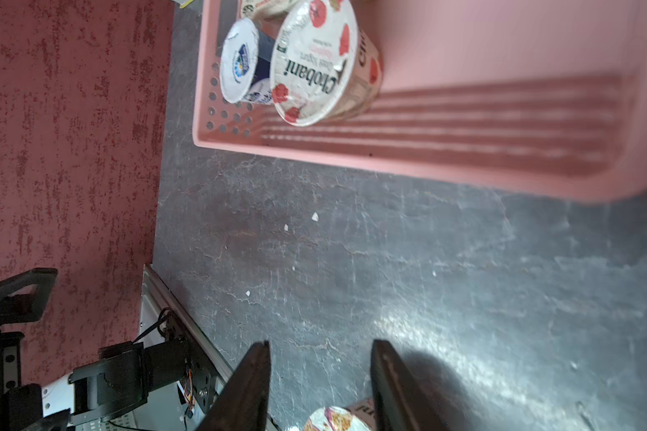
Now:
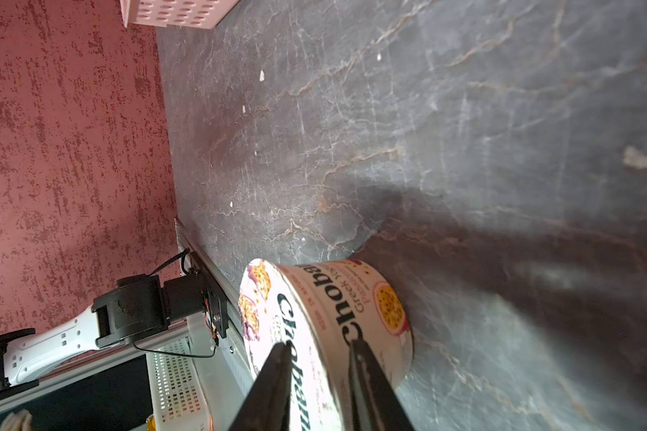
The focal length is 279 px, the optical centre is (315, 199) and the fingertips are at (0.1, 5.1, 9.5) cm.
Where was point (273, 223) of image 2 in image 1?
[303, 333]
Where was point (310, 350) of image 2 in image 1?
out of view
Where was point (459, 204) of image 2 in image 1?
[483, 392]
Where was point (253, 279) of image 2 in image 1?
[328, 417]
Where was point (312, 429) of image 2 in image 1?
out of view
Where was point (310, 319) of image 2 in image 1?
out of view
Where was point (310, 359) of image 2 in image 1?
out of view
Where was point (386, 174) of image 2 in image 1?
[430, 349]
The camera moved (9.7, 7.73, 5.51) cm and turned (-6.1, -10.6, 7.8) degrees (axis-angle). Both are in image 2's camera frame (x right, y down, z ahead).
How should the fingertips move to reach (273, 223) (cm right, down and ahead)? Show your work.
In image 1: (303, 333)
Lens distortion: small
Without the rotation = (303, 333) rotated by (6.1, 10.6, -7.8) degrees = (370, 297)
Disparity in x = 370 - 273 = 97 px
Pixels from centre = 370 - 315 = 55 px
Depth = (focal length · move right - pixels from centre · move ahead) / disparity = (279 · 9.7 - 55 · 5.51) / 97 = (2706.3 - 303.05) / 97 = 2403.25 / 97 = 24.8 cm
Right of the camera = (x - centre x) · depth / focal length = (273 - 315) · 24.8 / 279 = -3.7 cm
Down from the camera = (y - centre y) · depth / focal length = (223 - 199) · 24.8 / 279 = 2.1 cm
Offset = (right, down, depth) - fingertips = (-3.7, 2.1, 24.8) - (0.1, 5.1, 9.5) = (-3.8, -3.0, 15.3) cm
Is that point where the fingertips would close? no
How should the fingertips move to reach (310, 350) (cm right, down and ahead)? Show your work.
In image 1: out of view, so can't triangulate
Depth by eye ≈ 10.8 cm
Right of the camera ≈ -0.2 cm
Down from the camera ≈ 5.5 cm
Offset = (right, down, depth) - fingertips = (-0.2, 5.5, 10.8) - (0.1, 5.1, 9.5) = (-0.3, 0.4, 1.3) cm
Is that point where the fingertips would close? maybe
